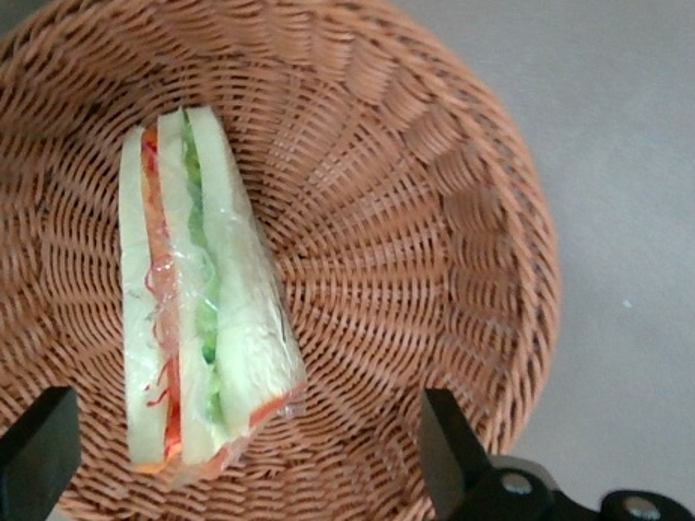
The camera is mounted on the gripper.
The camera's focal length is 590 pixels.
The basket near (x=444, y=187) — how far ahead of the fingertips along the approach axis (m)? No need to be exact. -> Estimated 0.12 metres.
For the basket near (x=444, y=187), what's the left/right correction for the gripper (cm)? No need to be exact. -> I'd say 8 centimetres to the right.
